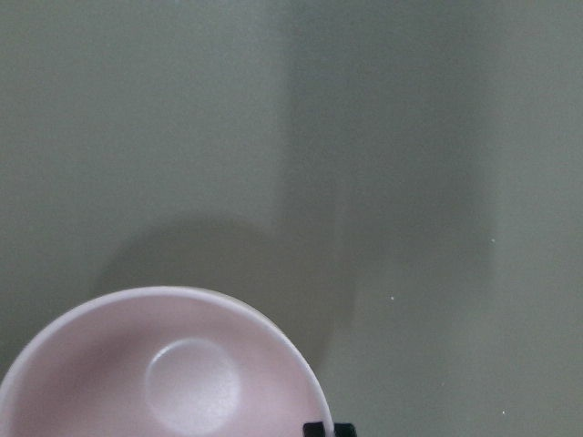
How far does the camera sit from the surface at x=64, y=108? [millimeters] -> Around 201 millimetres.
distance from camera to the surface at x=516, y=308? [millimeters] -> Around 213 millimetres.
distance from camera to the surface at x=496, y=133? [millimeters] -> Around 208 millimetres.
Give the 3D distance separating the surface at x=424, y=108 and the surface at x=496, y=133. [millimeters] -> Around 38 millimetres.
